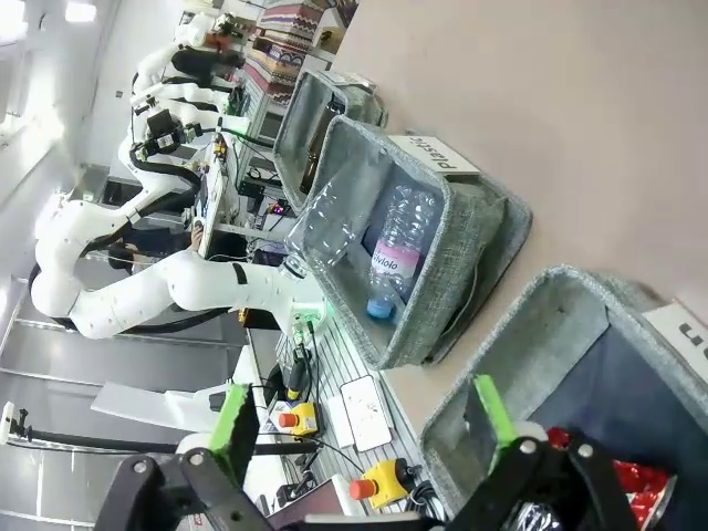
Query: What's the z-distance of the spot at (167, 506) from the camera in meters? No need to be exact.
Result: Depth: 0.1 m.
Query: closer one? the spot at (116, 291) / the spot at (24, 320)
Result: The spot at (116, 291) is in front.
Query: Give me the depth of the spot at (164, 357). (Unit: meters) No need to be exact.
Result: It's about 3.3 m away.
Query: Compute the norm of the vector from the spot at (129, 50) to the spot at (550, 382). (Unit: meters) No need to be exact.
Result: My estimate is 5.8 m.
Query: what depth is the spot at (129, 50) at
(Unit: meters) No need to be exact.
Result: The depth is 4.1 m.
Query: depth check: the spot at (17, 325) beyond the spot at (550, 382)? Return a boolean.
Result: True
